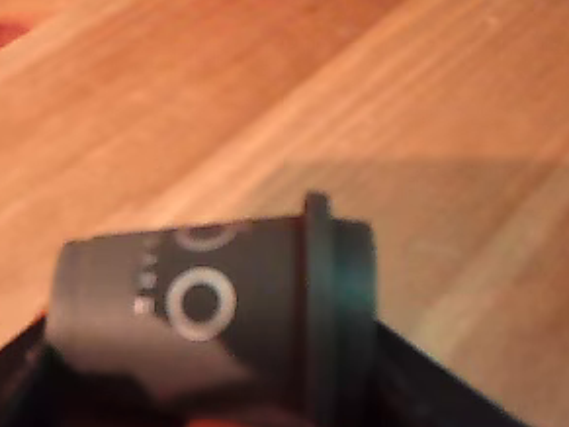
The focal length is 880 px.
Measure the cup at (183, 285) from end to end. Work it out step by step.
Actual size ~ 4.3 cm
Edge pixels: (62, 249), (371, 343)
Size in the image = sqrt((371 - 62)**2 + (343 - 249)**2) = 323 px
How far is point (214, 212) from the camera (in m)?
0.16
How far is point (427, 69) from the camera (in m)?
0.18
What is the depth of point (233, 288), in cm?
10.5
